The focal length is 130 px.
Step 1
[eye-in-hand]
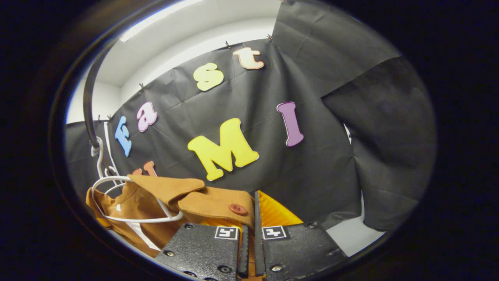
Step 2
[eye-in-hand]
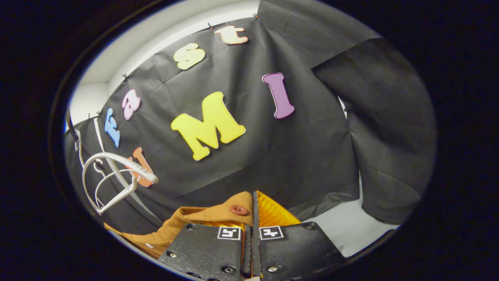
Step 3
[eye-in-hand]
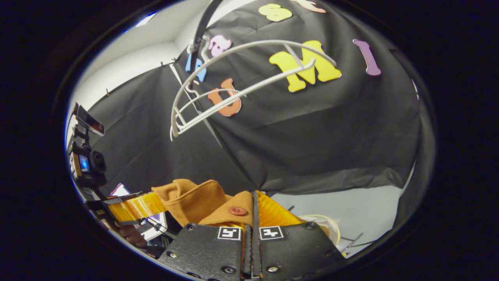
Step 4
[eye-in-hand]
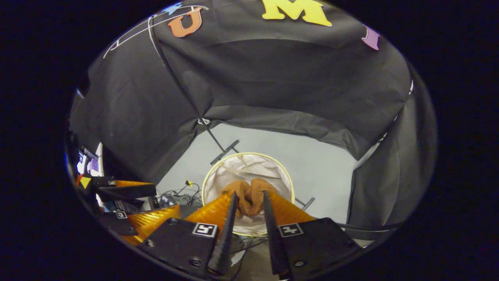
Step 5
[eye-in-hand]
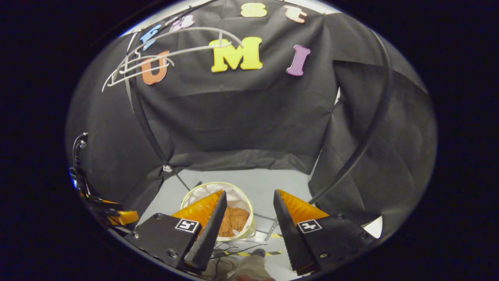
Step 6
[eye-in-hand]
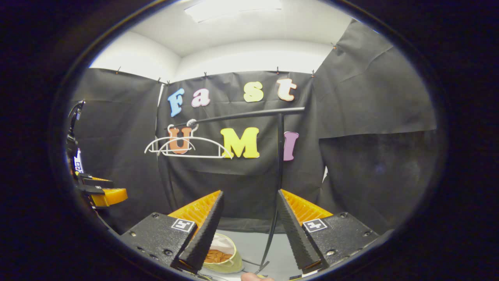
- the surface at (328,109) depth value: 34.0 in
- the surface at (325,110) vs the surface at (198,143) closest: The surface at (325,110)
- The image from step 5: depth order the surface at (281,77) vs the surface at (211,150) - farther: The surface at (211,150)
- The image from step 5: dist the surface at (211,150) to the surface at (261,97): 28.9 in
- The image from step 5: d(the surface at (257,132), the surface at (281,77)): 22.3 in
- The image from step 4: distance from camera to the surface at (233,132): 47.5 in
